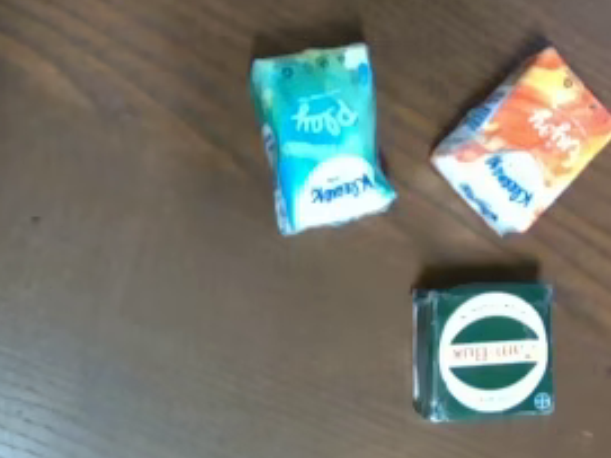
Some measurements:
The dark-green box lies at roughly 34.1cm from the camera.
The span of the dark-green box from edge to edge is 6.5cm.
